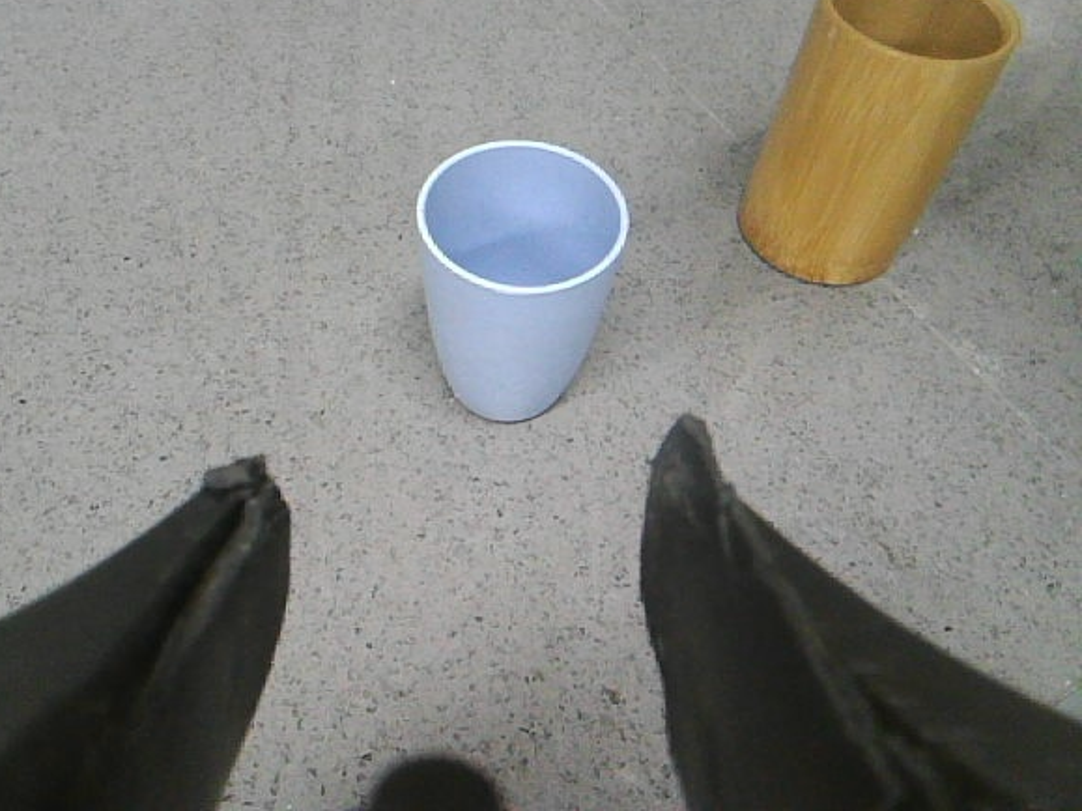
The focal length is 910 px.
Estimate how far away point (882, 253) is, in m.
0.447
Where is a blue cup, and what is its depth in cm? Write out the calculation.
Position in the image: (524, 223)
Edges: (513, 140), (544, 409)
Size in pixels = √((544 − 513)² + (409 − 140)²) = 271 px
Actual size ≈ 11.4 cm
Depth = focal length × actual size / size in pixels = 910 × 11.4 / 271 = 38.3 cm
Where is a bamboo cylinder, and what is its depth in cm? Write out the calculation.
Position in the image: (834, 170)
Edges: (791, 76), (946, 163)
Size in pixels = √((946 − 791)² + (163 − 76)²) = 178 px
Actual size ≈ 7.6 cm
Depth = focal length × actual size / size in pixels = 910 × 7.6 / 178 = 38.9 cm
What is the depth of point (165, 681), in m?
0.080
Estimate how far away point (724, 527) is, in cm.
9.6
